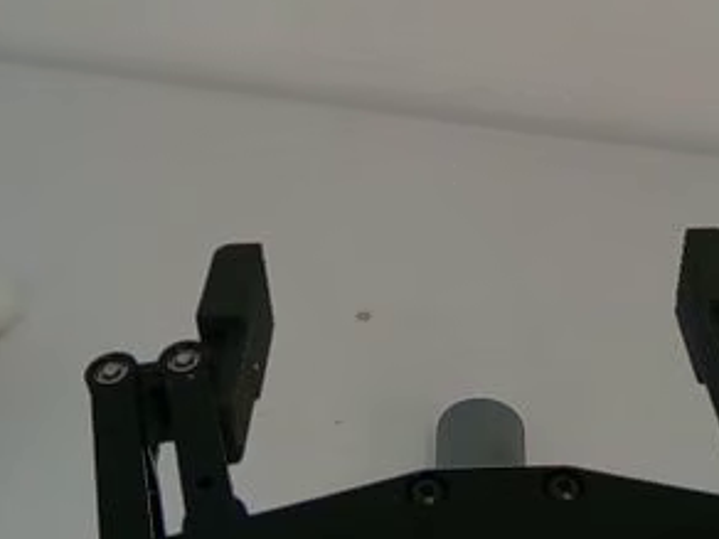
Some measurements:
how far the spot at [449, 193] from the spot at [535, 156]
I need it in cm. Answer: 4.8 centimeters.
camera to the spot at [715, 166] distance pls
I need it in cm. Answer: 42.2 centimeters.
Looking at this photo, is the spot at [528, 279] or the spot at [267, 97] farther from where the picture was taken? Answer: The spot at [267, 97].
